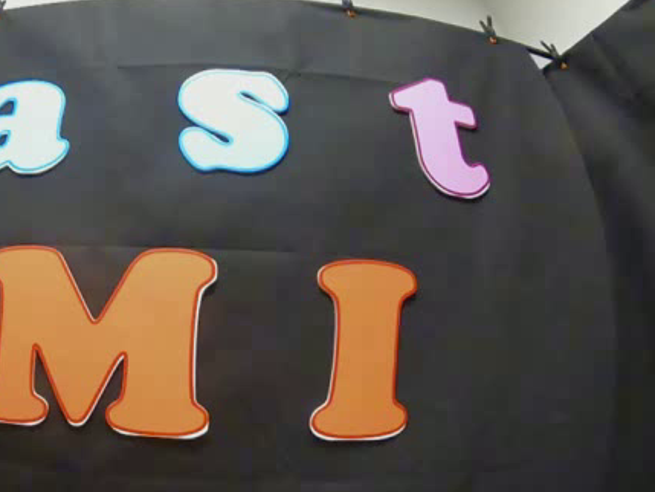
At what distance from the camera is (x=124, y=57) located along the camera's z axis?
0.795 m

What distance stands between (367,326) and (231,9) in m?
0.737

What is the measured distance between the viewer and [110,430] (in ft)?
1.944

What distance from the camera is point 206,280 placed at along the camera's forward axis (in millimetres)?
697

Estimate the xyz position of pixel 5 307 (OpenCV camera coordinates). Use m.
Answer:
(-0.462, 0.095, 0.592)

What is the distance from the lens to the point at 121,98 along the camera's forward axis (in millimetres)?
763

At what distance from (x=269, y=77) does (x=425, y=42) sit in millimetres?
434

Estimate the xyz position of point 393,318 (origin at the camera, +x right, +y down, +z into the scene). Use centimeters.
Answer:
(10.7, 12.2, 76.7)

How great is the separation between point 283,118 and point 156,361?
0.510 m

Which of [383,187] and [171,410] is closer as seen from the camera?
[171,410]

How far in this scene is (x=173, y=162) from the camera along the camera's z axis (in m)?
0.747

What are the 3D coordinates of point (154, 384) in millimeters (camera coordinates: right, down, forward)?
(-236, 221, 631)

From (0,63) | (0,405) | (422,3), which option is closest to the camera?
(0,405)

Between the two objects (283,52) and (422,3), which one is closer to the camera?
(283,52)

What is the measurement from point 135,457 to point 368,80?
0.863m

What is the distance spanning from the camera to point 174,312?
669 millimetres

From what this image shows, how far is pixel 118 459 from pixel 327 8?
1.078m

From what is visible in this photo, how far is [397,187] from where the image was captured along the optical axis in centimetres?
85.3

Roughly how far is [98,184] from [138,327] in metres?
0.266

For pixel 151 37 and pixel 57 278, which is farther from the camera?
pixel 151 37

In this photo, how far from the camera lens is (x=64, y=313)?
61.8 cm

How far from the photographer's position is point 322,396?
2.293 ft

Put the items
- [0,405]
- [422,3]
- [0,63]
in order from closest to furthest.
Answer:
[0,405] < [0,63] < [422,3]
